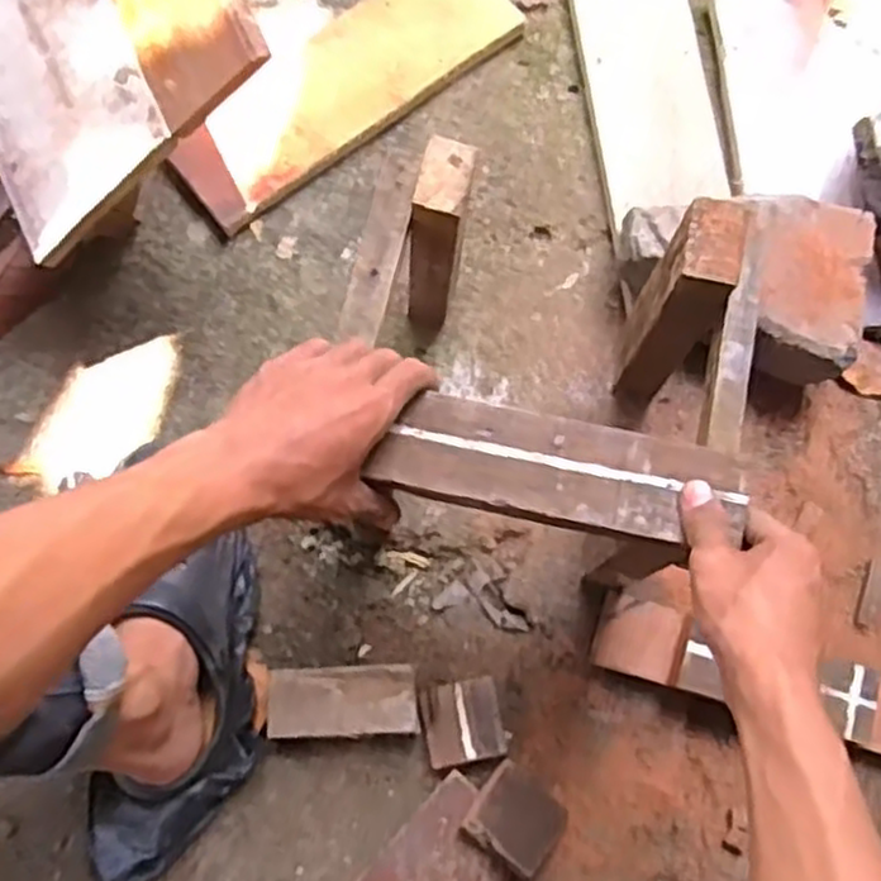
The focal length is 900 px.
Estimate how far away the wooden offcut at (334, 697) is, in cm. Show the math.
Edges: (267, 706), (416, 698)
Physical size ~ 12.0 cm
Size in the image = sqrt((416 - 267)**2 + (706 - 698)**2) = 149 px
Distance = focal length * physical size / size in the image = 900 * 12.0 / 149 = 72.5 cm
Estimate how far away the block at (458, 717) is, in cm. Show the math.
Edges: (453, 682), (470, 763)
Physical size ~ 6.7 cm
Size in the image = sqrt((470 - 453)**2 + (763 - 682)**2) = 83 px
Distance = focal length * physical size / size in the image = 900 * 6.7 / 83 = 72.7 cm
